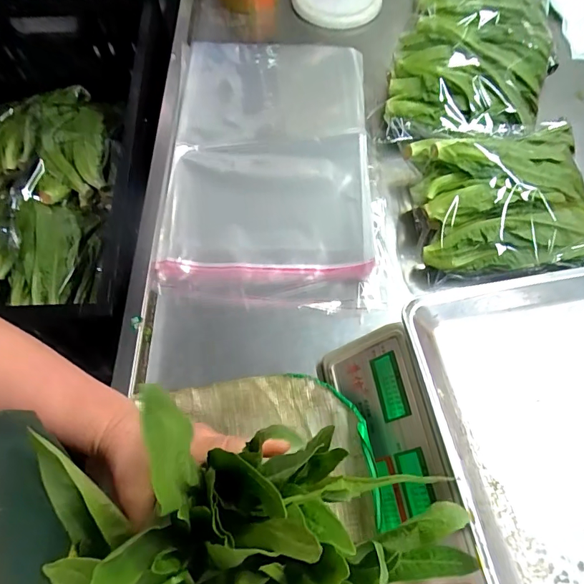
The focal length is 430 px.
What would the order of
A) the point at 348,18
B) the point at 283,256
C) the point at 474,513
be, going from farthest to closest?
the point at 348,18
the point at 283,256
the point at 474,513

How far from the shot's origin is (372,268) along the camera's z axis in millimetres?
485

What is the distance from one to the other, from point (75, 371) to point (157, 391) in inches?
8.13

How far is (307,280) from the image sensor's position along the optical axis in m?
0.49

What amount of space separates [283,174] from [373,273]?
0.19 m

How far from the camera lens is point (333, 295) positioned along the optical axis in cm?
47.9

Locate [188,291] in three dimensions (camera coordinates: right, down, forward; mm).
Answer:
(-115, 1, 484)

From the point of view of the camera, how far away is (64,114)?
2.524 feet

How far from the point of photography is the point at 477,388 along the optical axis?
331 mm

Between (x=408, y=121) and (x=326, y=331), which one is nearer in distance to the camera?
(x=326, y=331)

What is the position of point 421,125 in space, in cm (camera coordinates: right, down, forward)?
(16.2, -20.5, 54.0)

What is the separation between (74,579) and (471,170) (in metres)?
0.48

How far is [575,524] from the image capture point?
285 millimetres

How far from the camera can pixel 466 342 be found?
0.34 meters

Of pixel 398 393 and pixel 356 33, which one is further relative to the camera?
pixel 356 33

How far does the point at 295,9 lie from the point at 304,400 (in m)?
0.59

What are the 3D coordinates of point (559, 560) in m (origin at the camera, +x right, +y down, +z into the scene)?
(0.181, 0.182, 0.273)

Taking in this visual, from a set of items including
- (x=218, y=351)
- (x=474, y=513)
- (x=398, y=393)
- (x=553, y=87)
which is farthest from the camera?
(x=553, y=87)

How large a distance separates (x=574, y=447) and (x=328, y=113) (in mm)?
550

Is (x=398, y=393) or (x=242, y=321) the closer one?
(x=398, y=393)

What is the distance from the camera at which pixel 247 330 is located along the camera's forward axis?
18.21 inches

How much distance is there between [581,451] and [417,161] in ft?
1.16

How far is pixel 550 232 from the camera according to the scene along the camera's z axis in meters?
0.46
